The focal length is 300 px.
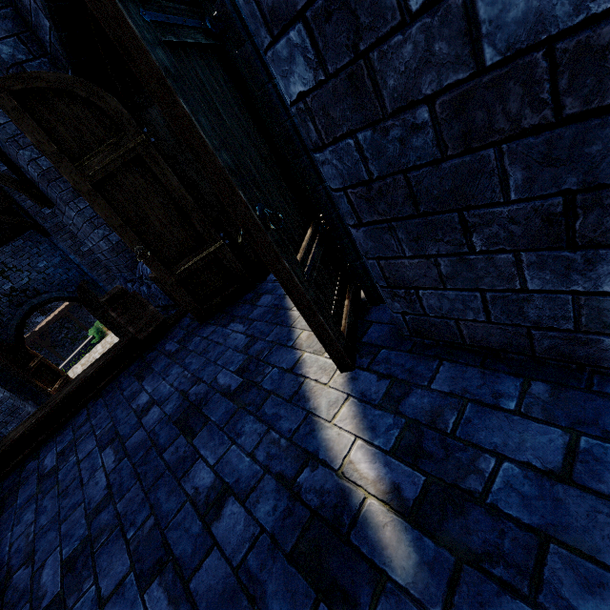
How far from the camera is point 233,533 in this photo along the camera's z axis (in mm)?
1445

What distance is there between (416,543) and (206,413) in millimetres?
1646

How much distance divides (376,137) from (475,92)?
1.08ft

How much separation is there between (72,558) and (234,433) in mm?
1191

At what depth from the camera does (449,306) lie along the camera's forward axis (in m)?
1.42

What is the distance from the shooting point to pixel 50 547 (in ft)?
6.60

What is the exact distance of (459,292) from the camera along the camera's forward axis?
1.32m

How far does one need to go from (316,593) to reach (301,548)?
159 mm

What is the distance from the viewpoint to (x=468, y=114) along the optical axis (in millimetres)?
862

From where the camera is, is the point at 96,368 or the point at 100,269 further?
the point at 100,269

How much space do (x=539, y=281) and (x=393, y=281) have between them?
23.7 inches

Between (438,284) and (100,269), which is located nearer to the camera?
(438,284)

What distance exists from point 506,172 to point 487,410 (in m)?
0.94

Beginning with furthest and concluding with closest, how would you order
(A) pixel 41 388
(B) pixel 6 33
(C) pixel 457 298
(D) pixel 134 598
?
(A) pixel 41 388 → (B) pixel 6 33 → (D) pixel 134 598 → (C) pixel 457 298

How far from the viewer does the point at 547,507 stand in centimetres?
98

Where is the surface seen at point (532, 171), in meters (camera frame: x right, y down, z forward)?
(0.64, -0.38, 0.86)

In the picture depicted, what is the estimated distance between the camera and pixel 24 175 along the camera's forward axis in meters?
5.70

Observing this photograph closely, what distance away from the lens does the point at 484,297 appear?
1.26 metres

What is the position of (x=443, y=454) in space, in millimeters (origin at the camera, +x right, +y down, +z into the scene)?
(568, 611, 1249)

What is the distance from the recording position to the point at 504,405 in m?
1.27

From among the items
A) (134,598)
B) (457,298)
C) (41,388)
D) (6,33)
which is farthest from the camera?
(41,388)

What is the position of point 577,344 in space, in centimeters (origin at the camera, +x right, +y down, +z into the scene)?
(103, 15, 115)
